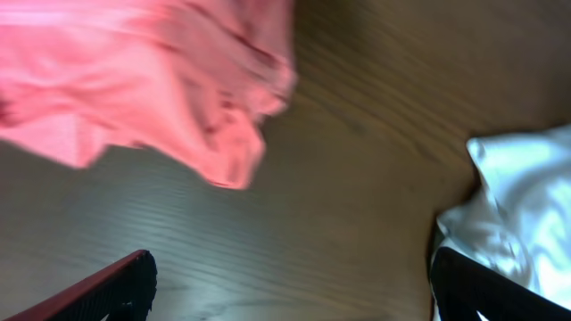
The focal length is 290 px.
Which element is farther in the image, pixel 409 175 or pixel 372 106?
pixel 409 175

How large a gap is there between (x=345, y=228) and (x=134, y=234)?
197 mm

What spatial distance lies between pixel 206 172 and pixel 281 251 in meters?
0.108

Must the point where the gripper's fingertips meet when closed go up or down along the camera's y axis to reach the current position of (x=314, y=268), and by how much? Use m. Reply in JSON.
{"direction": "down", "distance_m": 0.076}

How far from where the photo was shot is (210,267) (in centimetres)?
26.7

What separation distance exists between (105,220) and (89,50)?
0.439 feet

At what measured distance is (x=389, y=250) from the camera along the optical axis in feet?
1.028

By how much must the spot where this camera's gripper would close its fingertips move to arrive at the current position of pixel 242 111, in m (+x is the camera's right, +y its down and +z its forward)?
(-0.034, -0.072, 0.130)

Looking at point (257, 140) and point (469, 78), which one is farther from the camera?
point (469, 78)

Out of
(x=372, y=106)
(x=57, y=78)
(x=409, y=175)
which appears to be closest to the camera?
(x=57, y=78)

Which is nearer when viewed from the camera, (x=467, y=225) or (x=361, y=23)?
(x=361, y=23)

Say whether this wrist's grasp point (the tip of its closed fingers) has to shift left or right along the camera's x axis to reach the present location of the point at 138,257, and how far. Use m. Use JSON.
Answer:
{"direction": "left", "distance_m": 0.044}

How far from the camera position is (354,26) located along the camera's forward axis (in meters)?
0.272

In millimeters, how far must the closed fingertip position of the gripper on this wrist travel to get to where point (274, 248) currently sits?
192

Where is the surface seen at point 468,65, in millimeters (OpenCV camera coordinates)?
(195, -103, 309)

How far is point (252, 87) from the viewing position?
20.9 cm

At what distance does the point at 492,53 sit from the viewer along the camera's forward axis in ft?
1.032

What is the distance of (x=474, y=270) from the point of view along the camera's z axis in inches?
2.94

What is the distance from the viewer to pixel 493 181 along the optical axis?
32.1 cm

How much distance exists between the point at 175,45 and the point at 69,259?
0.195 metres

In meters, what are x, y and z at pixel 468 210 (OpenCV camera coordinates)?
(0.201, 0.055, 0.319)

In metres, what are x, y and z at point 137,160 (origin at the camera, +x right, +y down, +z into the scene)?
(-0.125, 0.000, 0.240)

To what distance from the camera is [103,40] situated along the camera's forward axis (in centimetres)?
20.2

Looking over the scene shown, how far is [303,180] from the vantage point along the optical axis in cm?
27.9

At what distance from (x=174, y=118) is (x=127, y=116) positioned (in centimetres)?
3.3

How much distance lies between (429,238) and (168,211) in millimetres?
277

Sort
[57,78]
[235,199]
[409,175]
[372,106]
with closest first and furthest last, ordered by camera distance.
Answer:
1. [57,78]
2. [235,199]
3. [372,106]
4. [409,175]
